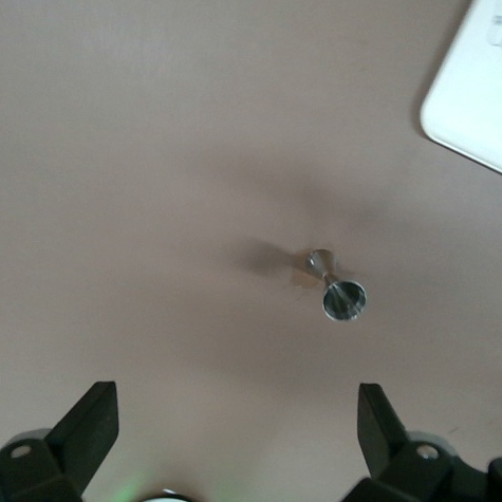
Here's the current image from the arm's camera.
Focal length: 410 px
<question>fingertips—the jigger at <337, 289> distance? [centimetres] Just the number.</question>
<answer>27.4</answer>
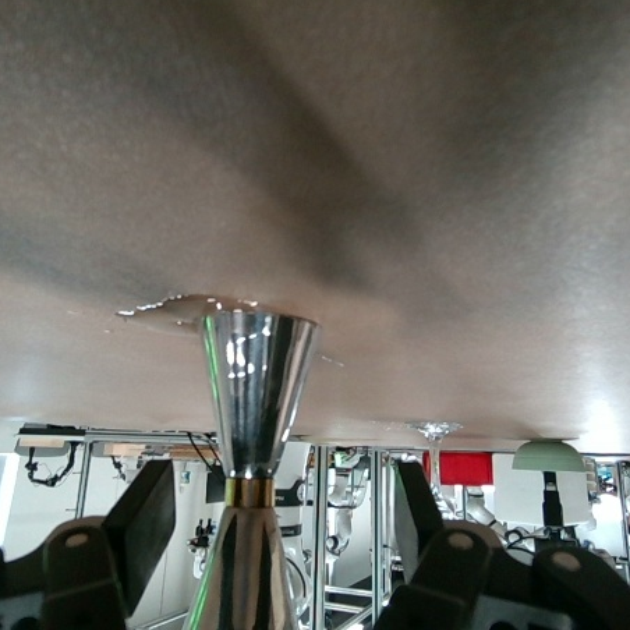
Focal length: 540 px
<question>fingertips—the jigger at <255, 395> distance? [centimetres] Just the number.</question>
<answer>3.5</answer>
